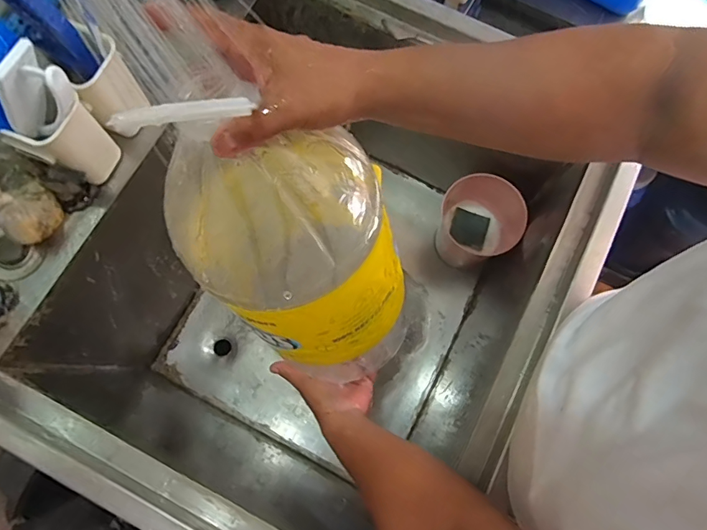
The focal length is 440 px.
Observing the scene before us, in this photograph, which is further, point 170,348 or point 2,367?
point 170,348

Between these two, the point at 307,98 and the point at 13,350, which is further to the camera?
the point at 13,350

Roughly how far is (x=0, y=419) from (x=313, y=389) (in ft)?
1.111

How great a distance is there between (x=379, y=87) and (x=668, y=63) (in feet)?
0.624

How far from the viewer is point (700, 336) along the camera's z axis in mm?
265

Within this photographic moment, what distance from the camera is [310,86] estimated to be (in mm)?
291

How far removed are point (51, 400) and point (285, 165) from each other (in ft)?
1.379

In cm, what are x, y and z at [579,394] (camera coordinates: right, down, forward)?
(18.7, 10.7, 35.9)

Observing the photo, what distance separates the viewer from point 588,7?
92.3 centimetres

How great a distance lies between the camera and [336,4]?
0.637 m

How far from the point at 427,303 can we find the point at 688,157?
677 millimetres

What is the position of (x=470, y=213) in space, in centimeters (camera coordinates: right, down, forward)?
(24.0, -10.6, 89.7)

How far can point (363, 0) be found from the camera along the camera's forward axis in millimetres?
630

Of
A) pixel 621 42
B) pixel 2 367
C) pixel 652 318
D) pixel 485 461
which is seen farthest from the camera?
pixel 2 367

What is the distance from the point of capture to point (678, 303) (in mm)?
300

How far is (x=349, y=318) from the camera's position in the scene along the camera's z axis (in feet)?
1.434

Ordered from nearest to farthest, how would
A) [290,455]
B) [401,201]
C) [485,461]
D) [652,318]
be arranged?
1. [652,318]
2. [485,461]
3. [290,455]
4. [401,201]

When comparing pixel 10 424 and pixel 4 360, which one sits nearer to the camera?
pixel 10 424

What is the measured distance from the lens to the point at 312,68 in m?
0.292

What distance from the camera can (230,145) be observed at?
29.6 centimetres

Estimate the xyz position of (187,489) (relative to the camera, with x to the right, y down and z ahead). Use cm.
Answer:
(-18.2, 24.9, 49.6)
